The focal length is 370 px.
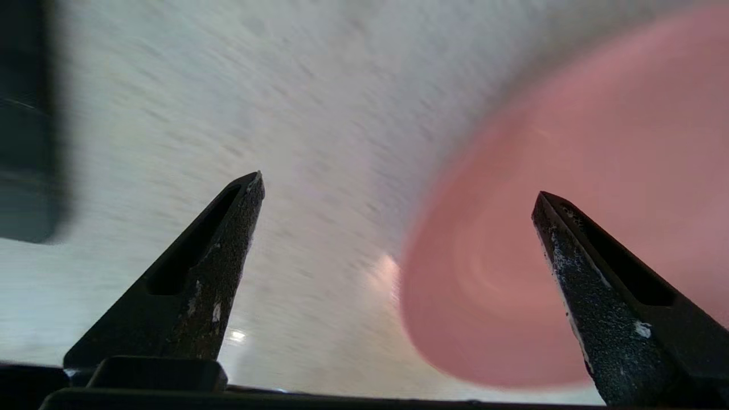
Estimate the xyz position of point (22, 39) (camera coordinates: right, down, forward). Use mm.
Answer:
(-101, -49, 108)

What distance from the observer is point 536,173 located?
16.5 cm

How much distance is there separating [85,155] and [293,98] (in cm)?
7.7

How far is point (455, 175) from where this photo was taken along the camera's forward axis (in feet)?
0.54

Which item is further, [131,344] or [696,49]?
[696,49]

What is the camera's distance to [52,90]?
11.8 cm

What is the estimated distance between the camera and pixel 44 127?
0.12 meters

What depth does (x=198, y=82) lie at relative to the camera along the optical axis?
125 mm

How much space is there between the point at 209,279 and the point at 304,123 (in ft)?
0.24

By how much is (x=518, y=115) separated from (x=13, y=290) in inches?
8.87

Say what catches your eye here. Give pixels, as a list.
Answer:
- pink plate [501, 266]

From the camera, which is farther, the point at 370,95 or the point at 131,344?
the point at 370,95

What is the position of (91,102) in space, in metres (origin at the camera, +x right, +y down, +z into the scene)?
(-0.092, -0.035, 0.123)

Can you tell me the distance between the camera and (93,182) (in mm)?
138

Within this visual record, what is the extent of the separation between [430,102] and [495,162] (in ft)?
0.13

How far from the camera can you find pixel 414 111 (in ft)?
0.48

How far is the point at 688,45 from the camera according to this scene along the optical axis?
136mm
